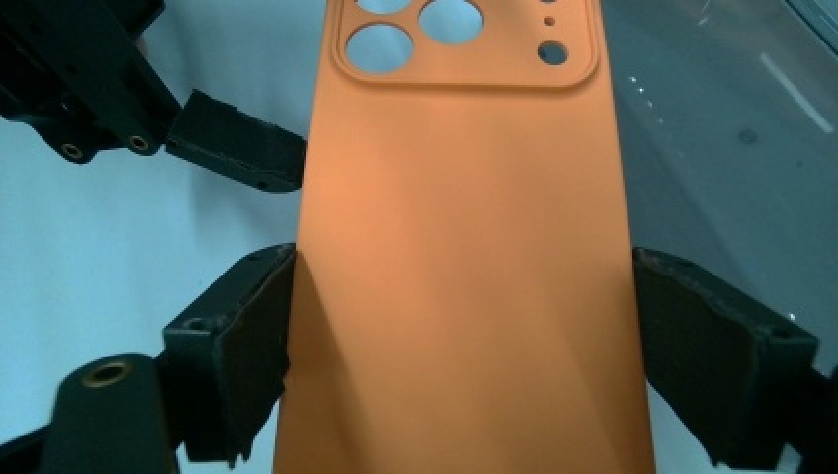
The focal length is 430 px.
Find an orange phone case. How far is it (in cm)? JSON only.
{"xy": [467, 370], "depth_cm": 7.7}
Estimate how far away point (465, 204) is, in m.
0.085
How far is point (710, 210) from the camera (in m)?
0.173
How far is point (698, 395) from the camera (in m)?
0.068
